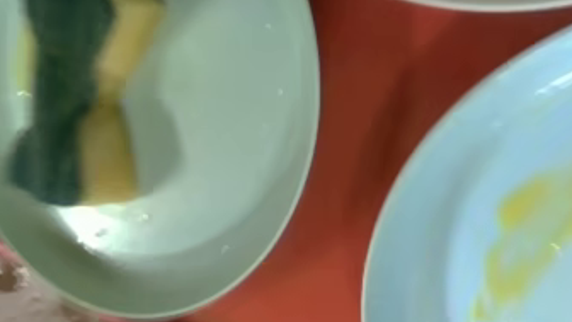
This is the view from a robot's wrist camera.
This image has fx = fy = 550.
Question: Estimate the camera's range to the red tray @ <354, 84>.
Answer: 19.8 centimetres.

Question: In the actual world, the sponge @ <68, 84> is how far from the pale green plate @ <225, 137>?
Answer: 6.6 centimetres.

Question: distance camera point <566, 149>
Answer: 17.6 centimetres.

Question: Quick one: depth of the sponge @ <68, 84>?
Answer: 21.2 centimetres.

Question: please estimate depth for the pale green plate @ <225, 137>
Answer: 21.8 centimetres.

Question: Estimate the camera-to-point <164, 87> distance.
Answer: 22.6 centimetres.

